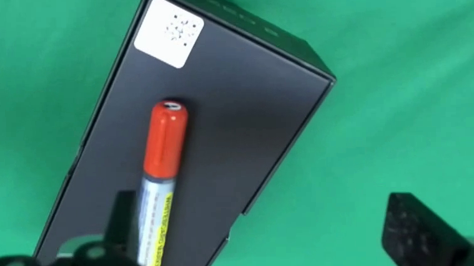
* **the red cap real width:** 18 millimeters
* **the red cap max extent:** 41 millimeters
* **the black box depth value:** 217 millimeters
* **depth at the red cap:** 221 millimeters
